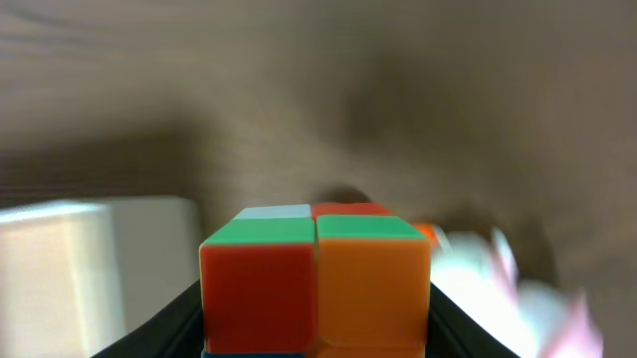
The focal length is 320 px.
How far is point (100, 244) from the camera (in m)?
0.251
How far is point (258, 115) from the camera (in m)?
0.252
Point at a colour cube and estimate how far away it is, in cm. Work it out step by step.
Location: (315, 269)
Edge pixels: (201, 280), (429, 280)
Span in pixels = 429 - 201 = 228 px
Actual span ≈ 5.0 cm
Depth = focal length * actual span / span in pixels = 320 * 5.0 / 228 = 7.0 cm
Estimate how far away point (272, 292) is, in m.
0.070
